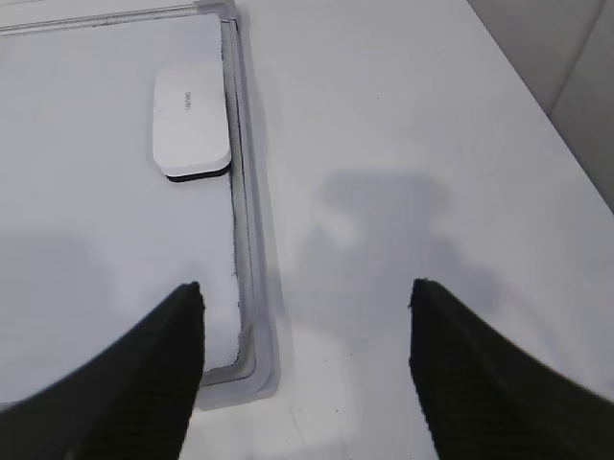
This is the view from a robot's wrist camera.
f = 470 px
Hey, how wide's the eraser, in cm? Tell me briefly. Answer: 6.2 cm, roughly.
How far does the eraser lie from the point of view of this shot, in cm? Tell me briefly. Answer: Close to 39.1 cm.
